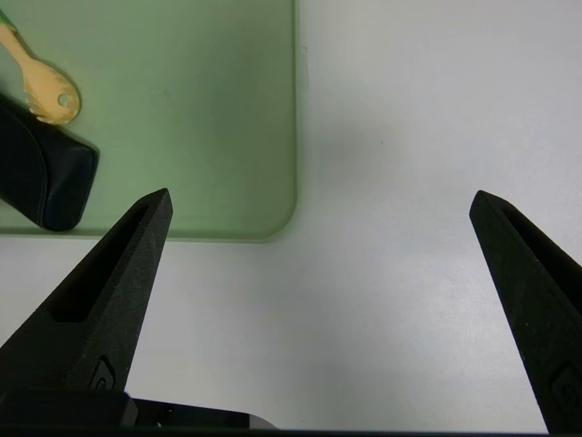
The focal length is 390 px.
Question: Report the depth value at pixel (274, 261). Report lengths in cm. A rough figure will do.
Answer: The camera is 30 cm from pixel (274, 261).

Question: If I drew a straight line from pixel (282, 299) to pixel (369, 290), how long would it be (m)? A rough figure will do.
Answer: I get 0.07 m.

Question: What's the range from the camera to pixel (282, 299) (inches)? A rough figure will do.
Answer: About 12 in.

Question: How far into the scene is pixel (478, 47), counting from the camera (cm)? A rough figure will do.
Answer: Around 26 cm.

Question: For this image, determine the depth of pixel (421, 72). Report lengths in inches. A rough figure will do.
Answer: Close to 11 in.

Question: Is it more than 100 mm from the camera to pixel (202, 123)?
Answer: Yep.

